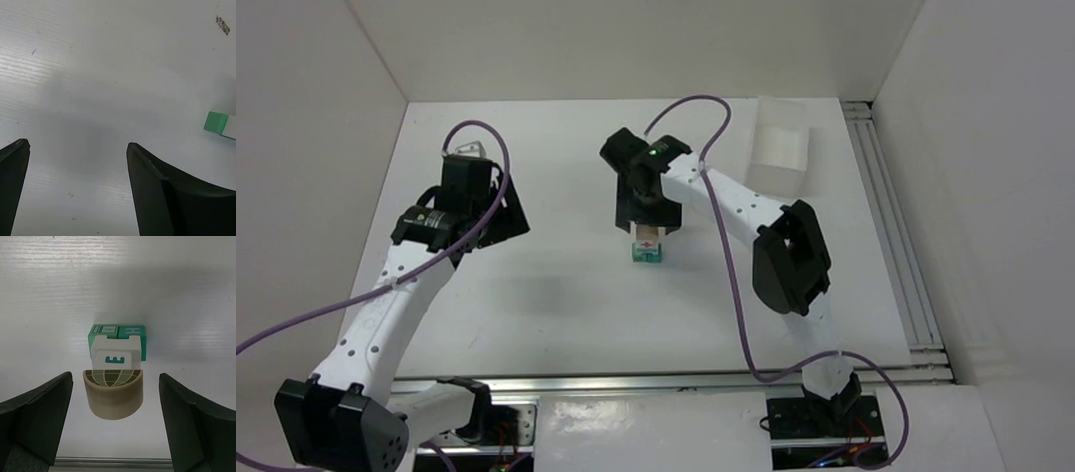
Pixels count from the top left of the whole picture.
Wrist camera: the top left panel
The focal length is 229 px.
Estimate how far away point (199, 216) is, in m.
0.055
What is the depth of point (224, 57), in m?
0.341
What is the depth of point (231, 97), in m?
0.354
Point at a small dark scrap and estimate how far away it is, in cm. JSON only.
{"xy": [222, 25], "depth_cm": 33.2}
